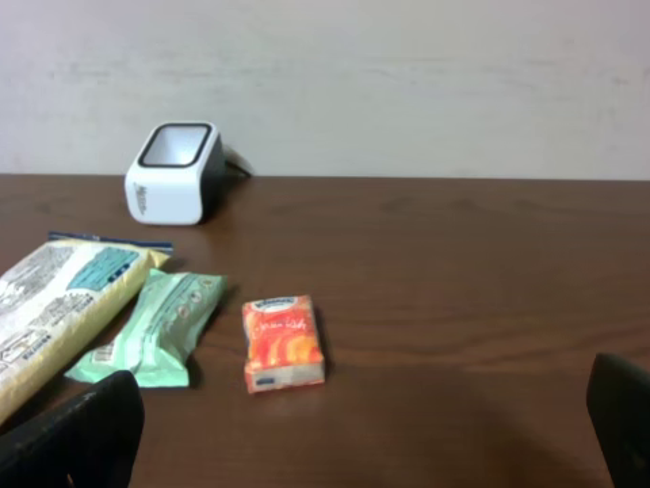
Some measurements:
Comparing the point at (382, 44) and the point at (580, 453), the more distant object is the point at (382, 44).
From the viewpoint of this photo, the point at (171, 373) is 29.9 cm away.
Weighing the point at (239, 39) against the point at (114, 335) for camera distance, the nearer is the point at (114, 335).
In camera coordinates, the point at (240, 462) has a depth of 26.1 cm.
